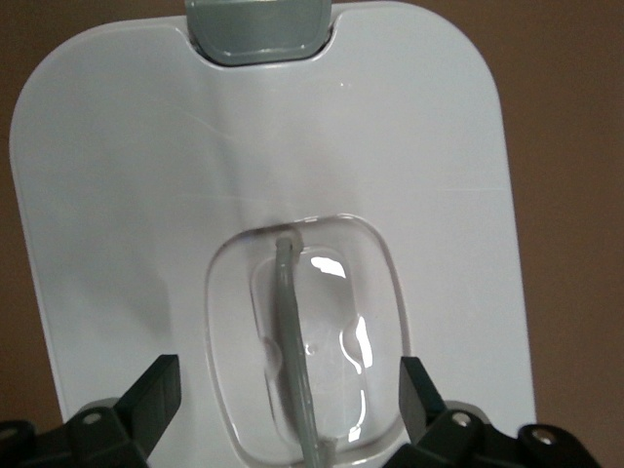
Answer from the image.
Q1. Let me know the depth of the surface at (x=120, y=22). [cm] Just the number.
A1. 17.6

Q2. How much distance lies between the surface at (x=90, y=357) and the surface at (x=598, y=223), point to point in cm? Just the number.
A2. 43.8

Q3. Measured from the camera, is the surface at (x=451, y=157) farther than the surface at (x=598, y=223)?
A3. nope

